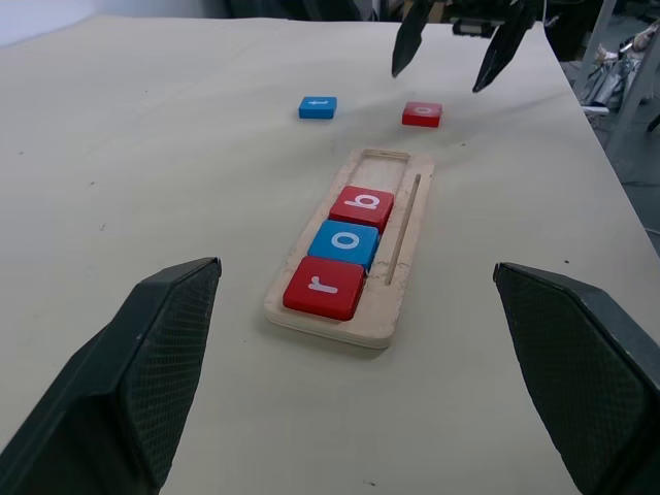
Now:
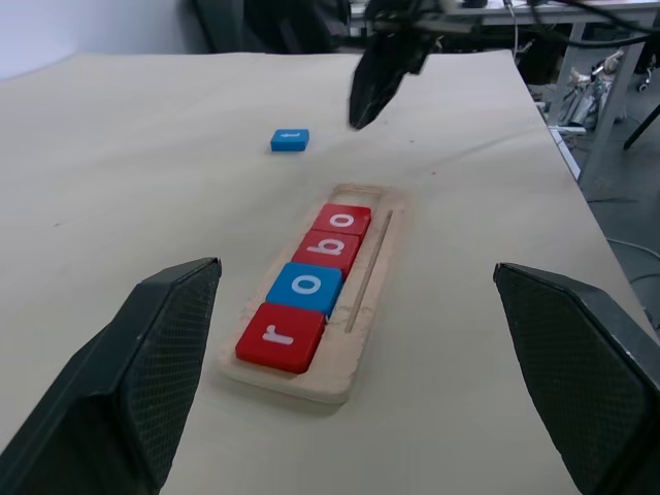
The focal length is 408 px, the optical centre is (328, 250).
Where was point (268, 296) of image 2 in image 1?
[310, 250]
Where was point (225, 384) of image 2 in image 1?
[272, 328]
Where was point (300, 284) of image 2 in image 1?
[339, 239]
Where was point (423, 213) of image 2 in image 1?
[453, 180]
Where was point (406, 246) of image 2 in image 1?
[438, 211]
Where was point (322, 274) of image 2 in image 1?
[359, 232]
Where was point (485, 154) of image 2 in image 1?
[514, 125]
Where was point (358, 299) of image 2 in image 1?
[394, 255]
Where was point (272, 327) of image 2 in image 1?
[316, 278]
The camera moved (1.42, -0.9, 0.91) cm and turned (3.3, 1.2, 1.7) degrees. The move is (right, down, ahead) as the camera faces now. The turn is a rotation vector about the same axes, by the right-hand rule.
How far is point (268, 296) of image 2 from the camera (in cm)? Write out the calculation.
In image 1: (310, 250)
Lens distortion: small
With the camera's turn undone = (310, 250) rotated by (-3.3, -1.2, -1.7) degrees = (302, 274)
Shift in x = 302 - 268 = 34 px
Pixels from centre = 302 - 328 = -26 px
Depth = (focal length * move right - pixels from centre * move ahead) / shift = (408 * 1.42 - (-26) * 0.91) / 34 = (579.36 - (-23.66)) / 34 = 603.02 / 34 = 17.7 cm
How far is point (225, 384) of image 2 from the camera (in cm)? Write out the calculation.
In image 1: (272, 328)
Lens distortion: small
With the camera's turn undone = (272, 328) rotated by (-3.3, -1.2, -1.7) degrees = (265, 355)
Shift in x = 265 - 225 = 40 px
Pixels from centre = 265 - 328 = -63 px
Depth = (focal length * move right - pixels from centre * move ahead) / shift = (408 * 1.42 - (-63) * 0.91) / 40 = (579.36 - (-57.33)) / 40 = 636.69 / 40 = 15.9 cm
